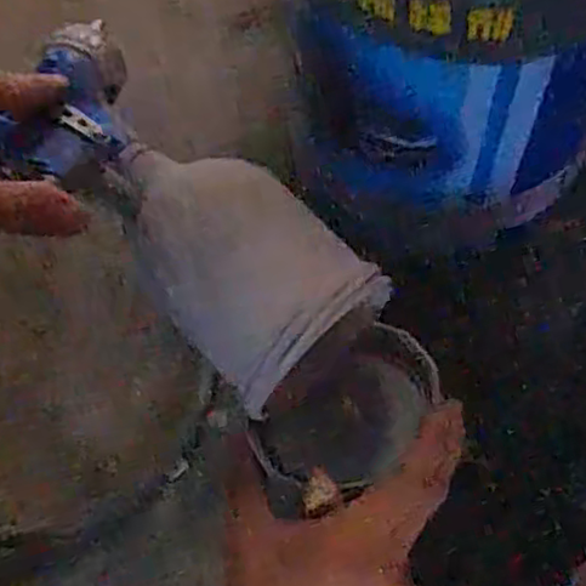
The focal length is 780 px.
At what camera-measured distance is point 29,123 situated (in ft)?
1.300

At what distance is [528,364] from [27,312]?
1.201ft

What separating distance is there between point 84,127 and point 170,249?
0.248 ft

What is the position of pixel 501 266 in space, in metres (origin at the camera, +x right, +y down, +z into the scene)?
(0.161, -0.020, 0.599)

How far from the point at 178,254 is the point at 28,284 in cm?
7.0

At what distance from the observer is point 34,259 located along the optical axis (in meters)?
0.382

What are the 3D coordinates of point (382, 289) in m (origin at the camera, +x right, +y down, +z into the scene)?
(0.047, -0.001, 0.402)

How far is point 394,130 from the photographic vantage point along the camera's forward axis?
540mm

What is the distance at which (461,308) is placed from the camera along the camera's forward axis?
0.596 meters

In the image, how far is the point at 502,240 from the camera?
0.601 m

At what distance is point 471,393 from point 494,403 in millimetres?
19

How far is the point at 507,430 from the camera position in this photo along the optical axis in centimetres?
56.3

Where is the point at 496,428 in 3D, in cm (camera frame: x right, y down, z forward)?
(15.2, 10.1, 56.4)

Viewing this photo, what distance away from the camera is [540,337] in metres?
0.588

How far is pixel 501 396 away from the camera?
57.6 cm

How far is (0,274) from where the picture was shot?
1.243ft
